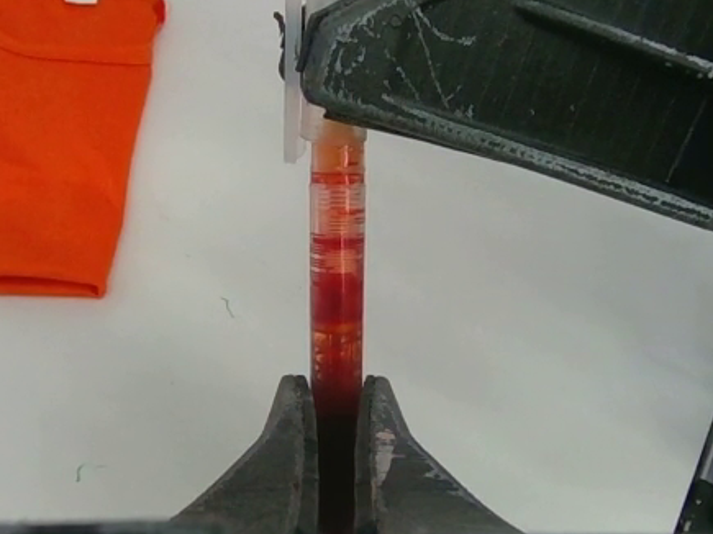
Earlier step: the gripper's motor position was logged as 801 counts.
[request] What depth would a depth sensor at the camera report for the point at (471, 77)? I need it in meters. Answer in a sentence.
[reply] The point at (471, 77) sits 0.116 m from the camera.
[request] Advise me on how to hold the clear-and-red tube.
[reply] Grip it gently and keep it steady.
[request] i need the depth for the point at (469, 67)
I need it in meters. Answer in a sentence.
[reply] In camera coordinates, the point at (469, 67) has a depth of 0.115 m.
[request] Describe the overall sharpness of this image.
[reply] The image is somewhat soft and grainy, though the main shapes are clear.
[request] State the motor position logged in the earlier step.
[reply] The logged motor position was 801 counts.
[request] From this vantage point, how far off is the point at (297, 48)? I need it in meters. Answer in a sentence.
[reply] In this image, the depth of the point at (297, 48) is roughly 0.114 m.
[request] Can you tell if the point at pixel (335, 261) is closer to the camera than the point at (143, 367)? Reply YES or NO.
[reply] YES
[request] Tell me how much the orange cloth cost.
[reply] Can't tell from the photo.
